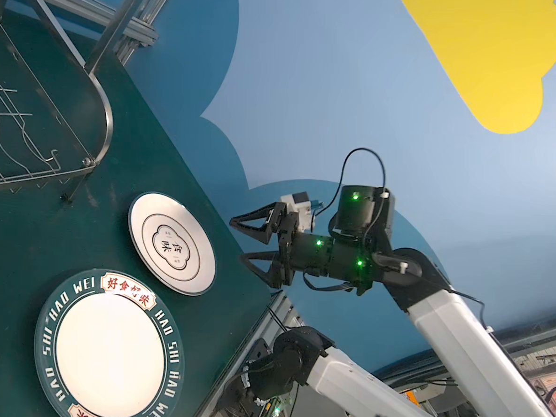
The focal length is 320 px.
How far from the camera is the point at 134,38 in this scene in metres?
0.730

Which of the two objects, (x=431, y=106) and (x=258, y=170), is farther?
(x=258, y=170)

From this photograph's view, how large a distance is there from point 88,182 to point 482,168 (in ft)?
2.314

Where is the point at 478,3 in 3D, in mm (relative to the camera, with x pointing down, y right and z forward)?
(-310, 315, 659)

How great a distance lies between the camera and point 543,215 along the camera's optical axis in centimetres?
68.8

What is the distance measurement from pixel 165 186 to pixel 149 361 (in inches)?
13.74

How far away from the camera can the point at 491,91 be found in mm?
674

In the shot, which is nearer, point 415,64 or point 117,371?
point 117,371

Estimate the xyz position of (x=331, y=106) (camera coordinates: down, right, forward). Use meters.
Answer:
(-0.194, 0.100, 0.731)

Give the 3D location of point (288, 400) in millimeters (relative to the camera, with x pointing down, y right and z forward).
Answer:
(340, 18, 582)

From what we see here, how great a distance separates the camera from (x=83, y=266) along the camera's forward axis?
0.370m

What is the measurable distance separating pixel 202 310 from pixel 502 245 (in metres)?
0.586

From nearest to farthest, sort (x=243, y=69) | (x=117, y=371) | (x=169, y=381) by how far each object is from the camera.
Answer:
1. (x=117, y=371)
2. (x=169, y=381)
3. (x=243, y=69)

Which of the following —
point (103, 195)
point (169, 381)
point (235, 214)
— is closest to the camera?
point (169, 381)

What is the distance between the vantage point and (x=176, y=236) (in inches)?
22.13

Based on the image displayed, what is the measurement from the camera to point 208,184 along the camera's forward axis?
0.824 m

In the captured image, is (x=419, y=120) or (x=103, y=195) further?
(x=419, y=120)

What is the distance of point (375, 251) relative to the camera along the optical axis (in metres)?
0.456

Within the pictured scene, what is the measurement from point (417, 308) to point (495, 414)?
125 mm

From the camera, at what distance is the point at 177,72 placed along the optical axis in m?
0.786

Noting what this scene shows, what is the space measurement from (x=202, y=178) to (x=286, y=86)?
0.932ft

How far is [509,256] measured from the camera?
712mm

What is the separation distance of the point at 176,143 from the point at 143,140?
173mm
